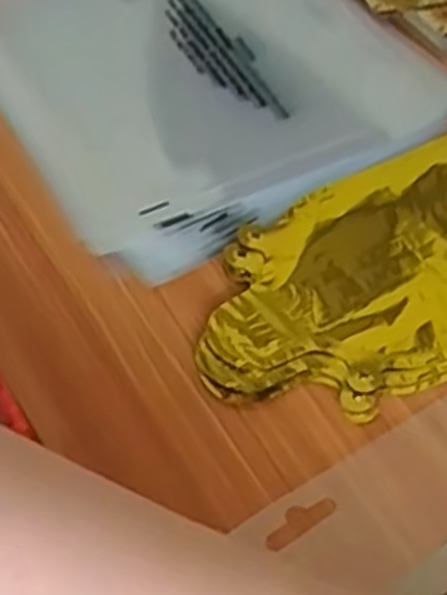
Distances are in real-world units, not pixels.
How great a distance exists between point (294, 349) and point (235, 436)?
0.164ft

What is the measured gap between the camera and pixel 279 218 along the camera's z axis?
0.43 metres

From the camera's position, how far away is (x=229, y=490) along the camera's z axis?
356 millimetres

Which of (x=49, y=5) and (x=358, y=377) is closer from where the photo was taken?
(x=358, y=377)

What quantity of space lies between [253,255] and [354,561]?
6.12 inches

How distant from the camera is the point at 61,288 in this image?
16.22 inches

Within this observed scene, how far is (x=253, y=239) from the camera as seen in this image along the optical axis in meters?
0.42

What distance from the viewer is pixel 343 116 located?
469 mm

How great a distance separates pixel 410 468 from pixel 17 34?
32.9 cm

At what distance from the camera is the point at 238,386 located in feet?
1.24

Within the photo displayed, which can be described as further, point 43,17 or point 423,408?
point 43,17

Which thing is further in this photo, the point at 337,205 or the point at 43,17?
the point at 43,17

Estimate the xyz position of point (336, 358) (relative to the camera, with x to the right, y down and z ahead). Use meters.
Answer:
(0.050, 0.027, 0.386)

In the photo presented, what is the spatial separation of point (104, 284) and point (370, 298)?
4.84 inches

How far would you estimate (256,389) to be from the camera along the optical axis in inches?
14.88

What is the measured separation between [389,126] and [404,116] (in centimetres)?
1.1

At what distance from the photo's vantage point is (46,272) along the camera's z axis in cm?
41.8

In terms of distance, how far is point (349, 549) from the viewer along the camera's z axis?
1.096ft

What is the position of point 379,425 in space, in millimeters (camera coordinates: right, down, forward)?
(67, 55, 370)

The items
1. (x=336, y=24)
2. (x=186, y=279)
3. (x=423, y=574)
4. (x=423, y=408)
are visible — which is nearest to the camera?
(x=423, y=574)

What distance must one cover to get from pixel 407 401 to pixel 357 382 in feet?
0.08

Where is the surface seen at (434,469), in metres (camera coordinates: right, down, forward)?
(0.088, 0.072, 0.356)

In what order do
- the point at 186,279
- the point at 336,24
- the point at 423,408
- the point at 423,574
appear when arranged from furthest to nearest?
the point at 336,24 > the point at 186,279 > the point at 423,408 > the point at 423,574
